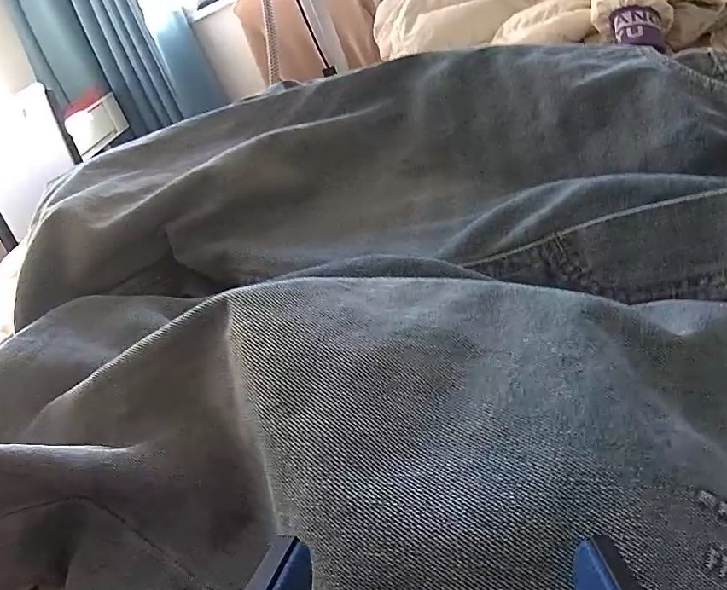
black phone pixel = no black phone in view
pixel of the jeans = (427, 390)
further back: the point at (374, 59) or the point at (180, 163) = the point at (374, 59)
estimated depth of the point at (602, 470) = 4.8 inches
